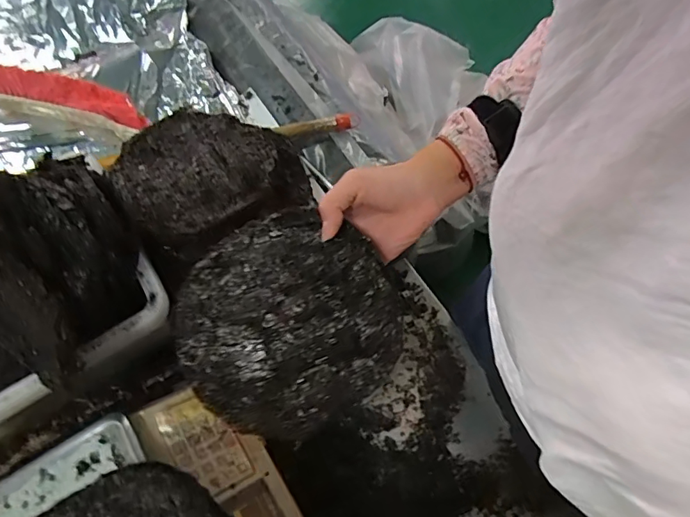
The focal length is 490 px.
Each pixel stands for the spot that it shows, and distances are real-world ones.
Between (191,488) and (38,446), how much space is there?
30.6 cm

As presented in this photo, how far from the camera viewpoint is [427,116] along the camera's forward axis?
1368 millimetres

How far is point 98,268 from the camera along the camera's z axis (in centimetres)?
48.0

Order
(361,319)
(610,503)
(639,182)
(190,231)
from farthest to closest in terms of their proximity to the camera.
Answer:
1. (190,231)
2. (361,319)
3. (610,503)
4. (639,182)

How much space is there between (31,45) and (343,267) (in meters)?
0.839

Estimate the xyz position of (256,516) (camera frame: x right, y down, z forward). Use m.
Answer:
(-0.094, 0.273, 0.516)

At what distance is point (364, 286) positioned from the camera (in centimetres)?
42.5

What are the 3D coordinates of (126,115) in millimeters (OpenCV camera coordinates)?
(-348, -228, 777)

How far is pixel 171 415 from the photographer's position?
0.541 m

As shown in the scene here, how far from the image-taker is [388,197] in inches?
16.90

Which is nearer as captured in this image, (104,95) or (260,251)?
(260,251)

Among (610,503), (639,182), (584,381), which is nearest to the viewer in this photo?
(639,182)

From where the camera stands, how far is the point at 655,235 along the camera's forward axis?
203mm

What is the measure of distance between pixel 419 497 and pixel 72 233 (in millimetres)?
565

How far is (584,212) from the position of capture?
236 mm

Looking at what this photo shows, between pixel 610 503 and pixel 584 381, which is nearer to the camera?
pixel 584 381

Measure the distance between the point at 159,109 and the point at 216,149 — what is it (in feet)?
0.852

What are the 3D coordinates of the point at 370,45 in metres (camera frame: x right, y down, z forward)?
(0.079, -0.648, 1.485)

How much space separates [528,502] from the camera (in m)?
0.694

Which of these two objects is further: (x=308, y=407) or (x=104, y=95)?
(x=104, y=95)

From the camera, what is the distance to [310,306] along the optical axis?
43.8 cm

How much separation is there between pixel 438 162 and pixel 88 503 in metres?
0.414

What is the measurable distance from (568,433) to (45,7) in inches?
43.36
